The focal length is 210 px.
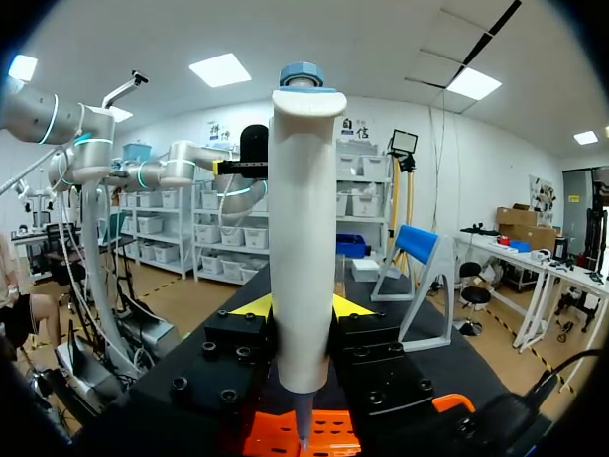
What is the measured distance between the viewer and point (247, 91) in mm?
2409

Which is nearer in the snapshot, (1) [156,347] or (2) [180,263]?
(1) [156,347]

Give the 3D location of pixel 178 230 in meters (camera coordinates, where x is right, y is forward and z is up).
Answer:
(-2.086, 3.012, -0.052)

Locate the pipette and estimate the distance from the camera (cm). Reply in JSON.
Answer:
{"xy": [305, 237], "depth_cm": 9.9}

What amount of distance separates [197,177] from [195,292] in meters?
1.428

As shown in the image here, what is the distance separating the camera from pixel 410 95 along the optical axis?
2160 millimetres

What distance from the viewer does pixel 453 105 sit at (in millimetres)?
2074

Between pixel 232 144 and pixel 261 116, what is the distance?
586 mm

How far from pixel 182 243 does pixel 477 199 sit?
441.4 centimetres

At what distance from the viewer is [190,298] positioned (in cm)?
199.5

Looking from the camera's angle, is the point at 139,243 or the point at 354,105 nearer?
the point at 354,105

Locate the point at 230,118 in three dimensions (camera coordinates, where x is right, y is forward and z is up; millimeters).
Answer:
(-1134, 2744, 1674)

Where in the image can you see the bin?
(329, 438)

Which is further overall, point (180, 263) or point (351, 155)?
point (180, 263)

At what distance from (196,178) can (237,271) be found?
127.6cm

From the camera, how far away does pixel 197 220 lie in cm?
289.6

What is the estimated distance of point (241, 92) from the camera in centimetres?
243.1

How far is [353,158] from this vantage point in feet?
6.814

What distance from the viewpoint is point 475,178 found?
2326 mm
